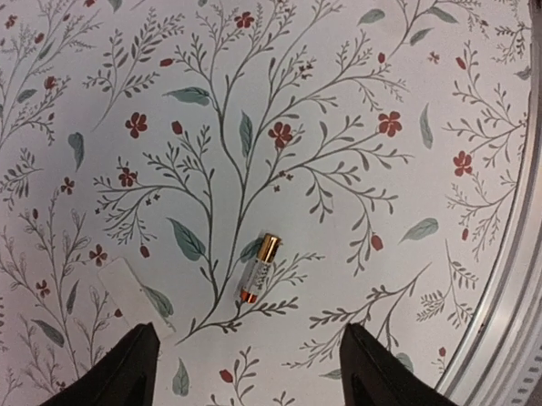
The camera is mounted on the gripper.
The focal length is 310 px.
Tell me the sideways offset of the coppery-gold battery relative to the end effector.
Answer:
That's 0.3 cm right.
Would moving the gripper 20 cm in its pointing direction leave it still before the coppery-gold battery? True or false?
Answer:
False
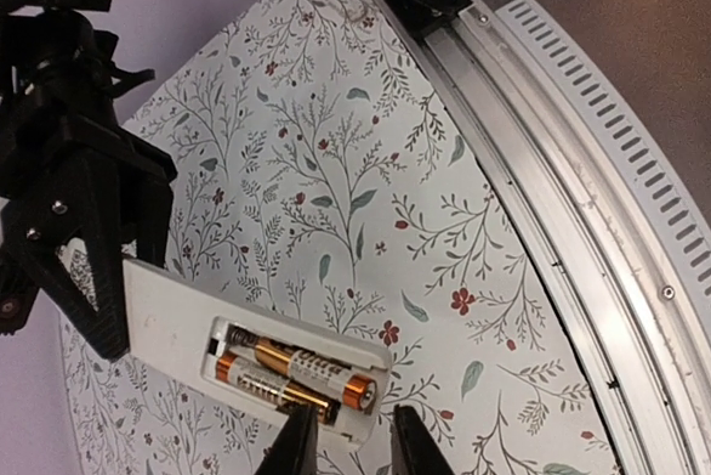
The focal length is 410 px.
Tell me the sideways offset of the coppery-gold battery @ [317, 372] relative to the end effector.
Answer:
That's 1.1 cm left.
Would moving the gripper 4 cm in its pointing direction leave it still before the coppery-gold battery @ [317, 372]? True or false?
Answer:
False
